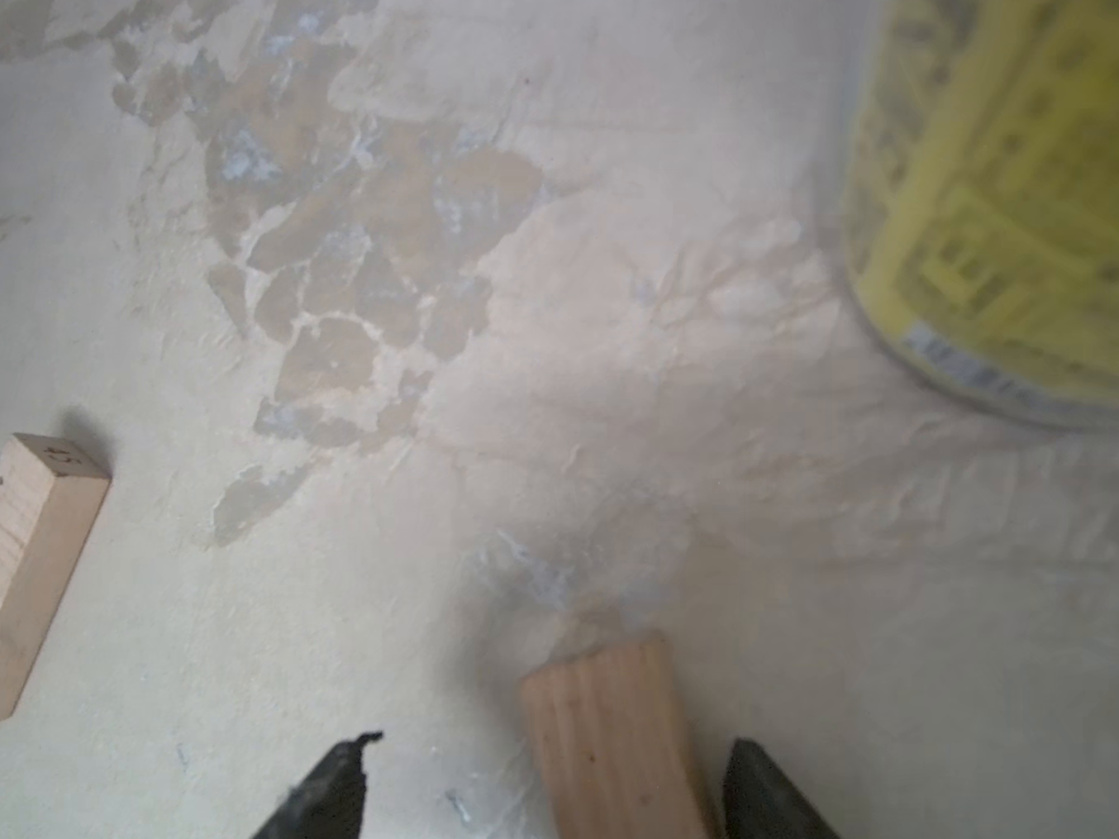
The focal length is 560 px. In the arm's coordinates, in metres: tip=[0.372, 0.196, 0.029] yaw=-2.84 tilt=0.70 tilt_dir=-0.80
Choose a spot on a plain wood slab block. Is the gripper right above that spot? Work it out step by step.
Plain wood slab block: at (626, 801)
Where the gripper would land: (539, 784)
Gap right in the picture: about 0.016 m
Gap up in the picture: about -0.001 m
Picture right, in the arm's axes = (cos(yaw), sin(yaw)) = (cos(-2.84), sin(-2.84)) = (-0.955, -0.297)
Picture up, in the arm's axes = (-sin(yaw), cos(yaw)) = (0.297, -0.955)
Move = gap right * picture right + gap up * picture up = 0.016 * (-0.955, -0.297) + (-0.001) * (0.297, -0.955) = (-0.016, -0.004) m
New position = tip + move = (0.372, 0.196) + (-0.016, -0.004) = (0.356, 0.192) m
Length of the move = sqrt((-0.016)^2 + (-0.004)^2) = 0.016 m
Lined up (within 0.02 m)? 0.016 < 0.02, so yes
